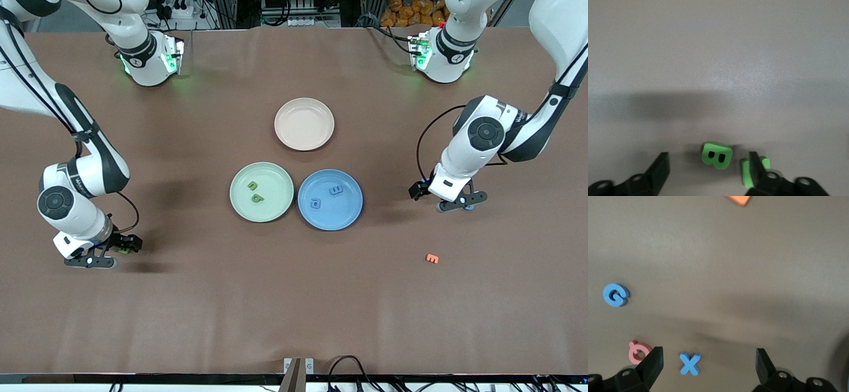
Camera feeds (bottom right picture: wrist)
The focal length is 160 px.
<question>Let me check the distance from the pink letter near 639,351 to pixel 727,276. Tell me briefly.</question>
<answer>Best guess: 6.7in.</answer>
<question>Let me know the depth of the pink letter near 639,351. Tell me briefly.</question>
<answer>Roughly 9.2in.</answer>
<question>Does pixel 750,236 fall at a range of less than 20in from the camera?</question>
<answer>Yes.</answer>
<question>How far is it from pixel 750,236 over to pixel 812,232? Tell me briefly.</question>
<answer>Around 3.2in, point to point.</answer>
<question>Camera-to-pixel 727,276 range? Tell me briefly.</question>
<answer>Maybe 8.5in.</answer>
